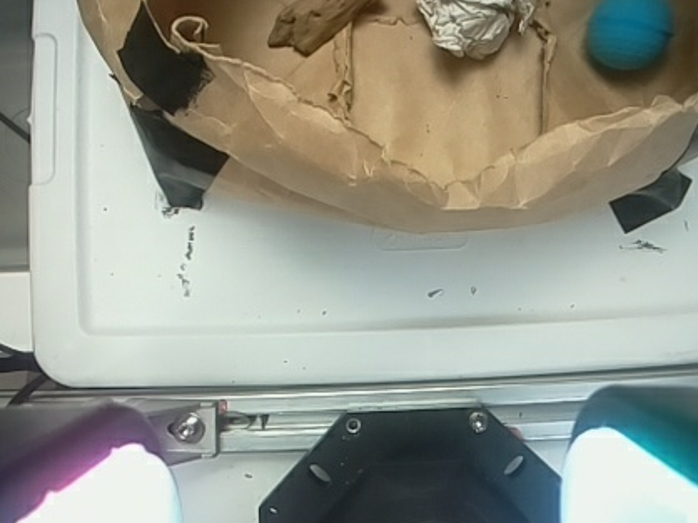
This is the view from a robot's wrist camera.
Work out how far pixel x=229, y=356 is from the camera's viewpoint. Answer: ~283 mm
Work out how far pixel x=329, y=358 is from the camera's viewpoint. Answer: ~282 mm
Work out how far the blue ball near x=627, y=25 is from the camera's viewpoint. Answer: ~244 mm
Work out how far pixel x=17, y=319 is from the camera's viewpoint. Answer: ~289 mm
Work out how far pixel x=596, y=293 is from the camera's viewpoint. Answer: ~280 mm
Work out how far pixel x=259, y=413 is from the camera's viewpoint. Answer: ~282 mm
